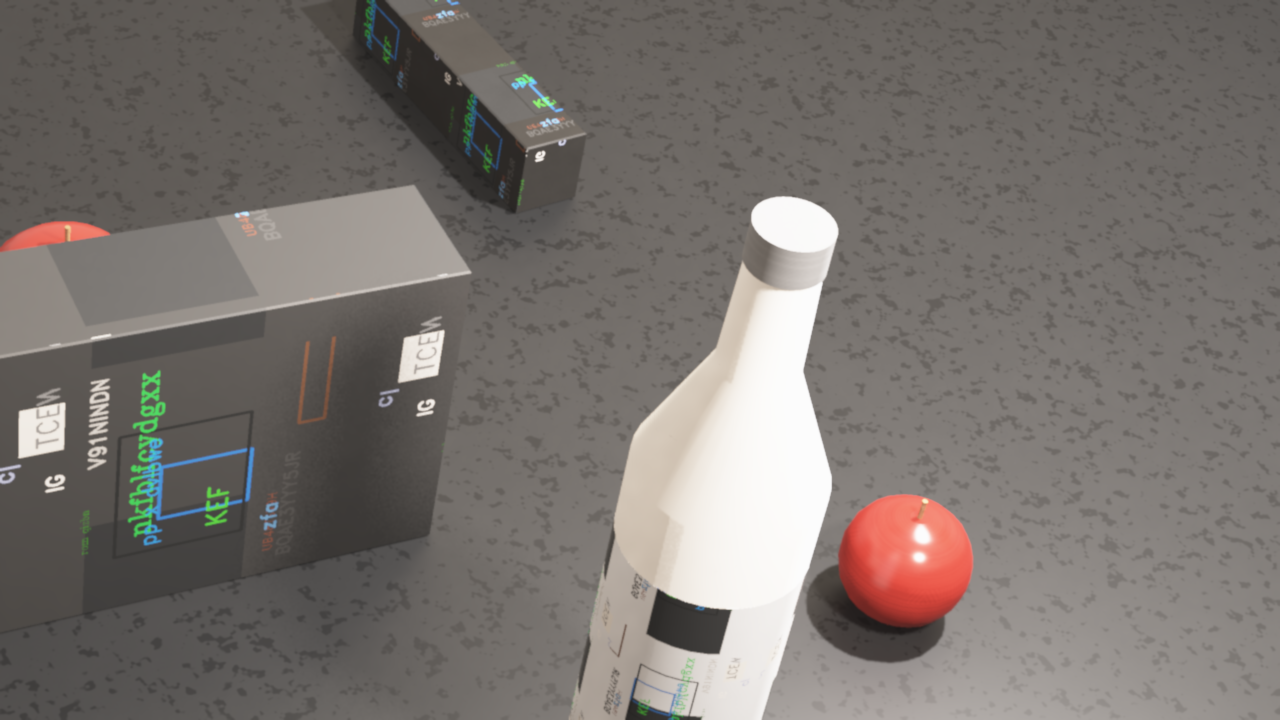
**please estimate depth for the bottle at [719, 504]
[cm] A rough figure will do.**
91

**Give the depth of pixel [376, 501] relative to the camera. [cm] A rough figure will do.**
112

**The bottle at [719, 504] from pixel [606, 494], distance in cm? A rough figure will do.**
29

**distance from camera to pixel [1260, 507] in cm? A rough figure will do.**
126

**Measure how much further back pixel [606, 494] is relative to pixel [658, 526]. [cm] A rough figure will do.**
27

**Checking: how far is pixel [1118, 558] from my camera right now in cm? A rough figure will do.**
122

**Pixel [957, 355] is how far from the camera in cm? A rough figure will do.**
131

